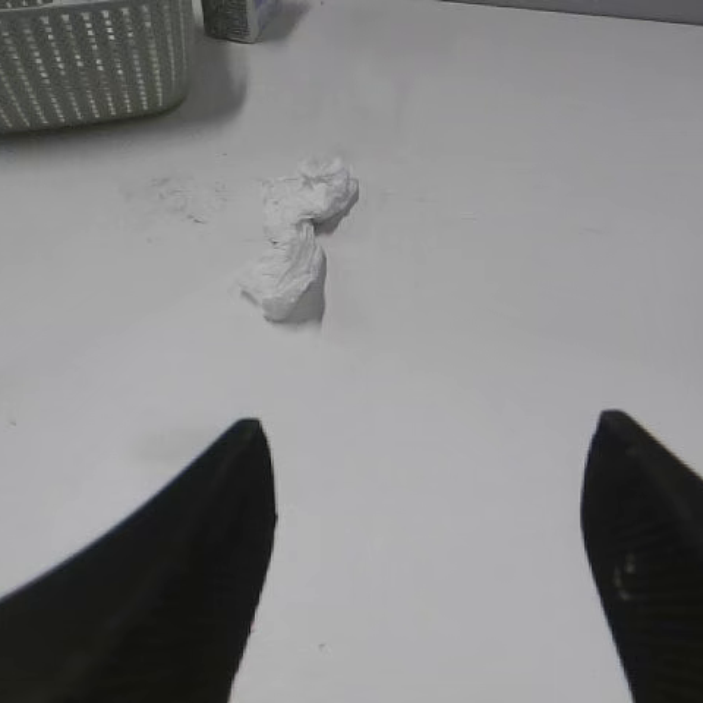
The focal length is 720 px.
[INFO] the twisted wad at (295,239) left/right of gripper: Left
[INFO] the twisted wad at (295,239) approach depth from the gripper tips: 31 cm
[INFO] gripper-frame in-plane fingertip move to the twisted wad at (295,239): Left 8 cm, down 6 cm
